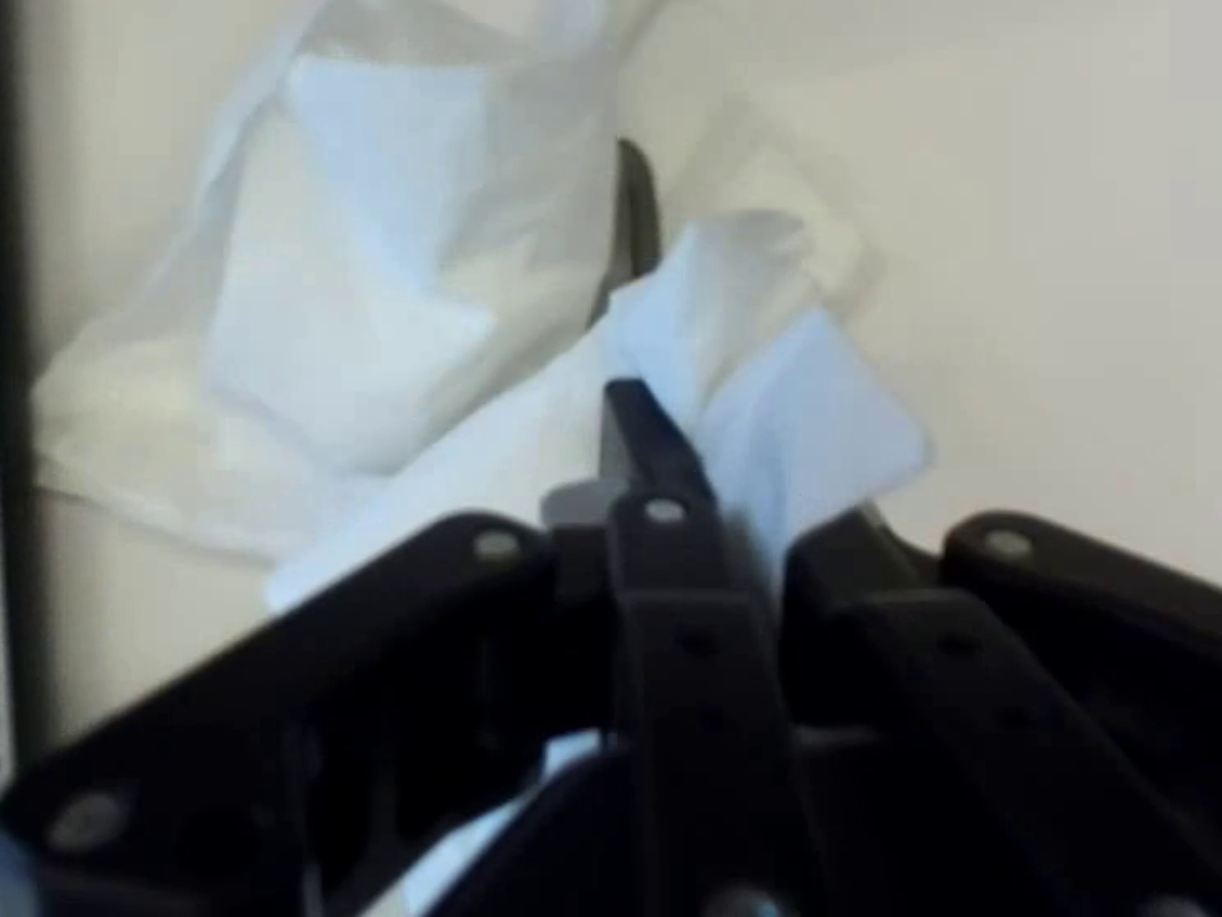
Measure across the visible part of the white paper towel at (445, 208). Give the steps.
True size ≈ 15.0 cm
Opposite edges: (35, 404), (736, 71)
Size in the image = √((736 − 35)² + (404 − 71)²) = 776 px
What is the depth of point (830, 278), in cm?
21.8
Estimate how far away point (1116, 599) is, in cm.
11.1
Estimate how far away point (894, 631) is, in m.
0.10
